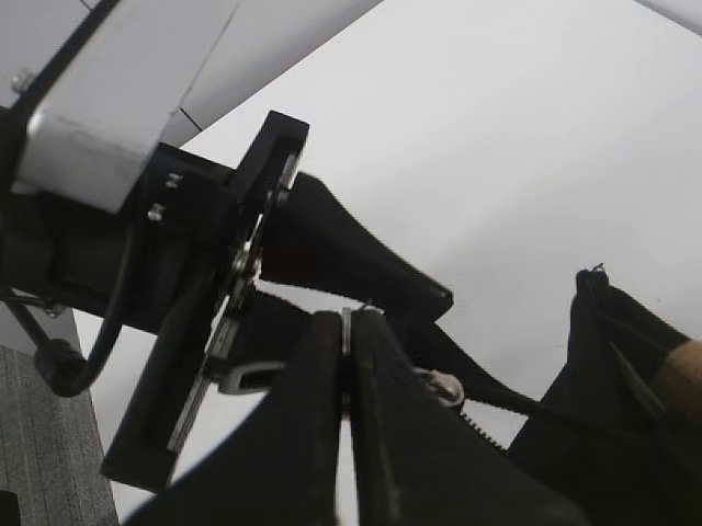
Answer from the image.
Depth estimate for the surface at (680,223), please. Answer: ~35 cm
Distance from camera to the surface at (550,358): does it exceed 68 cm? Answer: no
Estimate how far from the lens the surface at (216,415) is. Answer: ~42 cm
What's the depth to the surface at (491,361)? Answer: ~36 cm
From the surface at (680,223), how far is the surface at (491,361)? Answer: ~15 cm
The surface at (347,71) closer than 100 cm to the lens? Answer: yes
